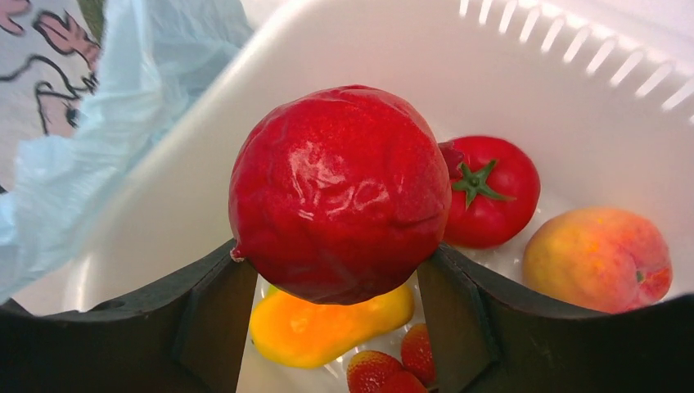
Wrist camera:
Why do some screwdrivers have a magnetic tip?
A magnetic tip holds a steel screw in place so it is less likely to fall off while being driven.

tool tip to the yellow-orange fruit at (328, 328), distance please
0.107 m

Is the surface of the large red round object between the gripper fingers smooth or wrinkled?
Its surface is wrinkled.

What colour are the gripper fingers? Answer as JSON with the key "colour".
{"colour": "black"}

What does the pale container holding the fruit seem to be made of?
Plastic

